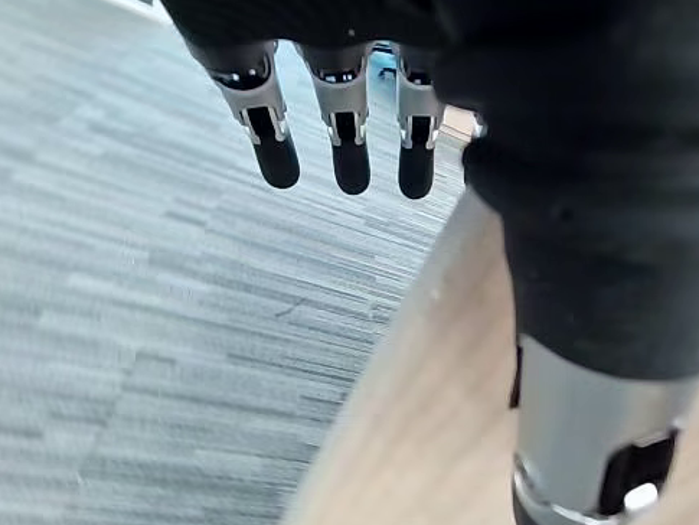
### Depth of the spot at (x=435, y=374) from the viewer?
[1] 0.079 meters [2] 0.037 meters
1

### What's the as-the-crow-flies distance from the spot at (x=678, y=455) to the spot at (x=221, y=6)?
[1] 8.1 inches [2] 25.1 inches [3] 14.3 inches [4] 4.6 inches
4

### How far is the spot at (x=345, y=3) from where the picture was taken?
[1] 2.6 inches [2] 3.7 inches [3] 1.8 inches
1

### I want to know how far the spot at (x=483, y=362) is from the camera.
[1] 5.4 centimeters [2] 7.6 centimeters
2

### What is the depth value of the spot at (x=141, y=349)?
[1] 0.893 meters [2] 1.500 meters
1

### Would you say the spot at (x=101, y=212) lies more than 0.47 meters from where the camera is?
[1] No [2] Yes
2

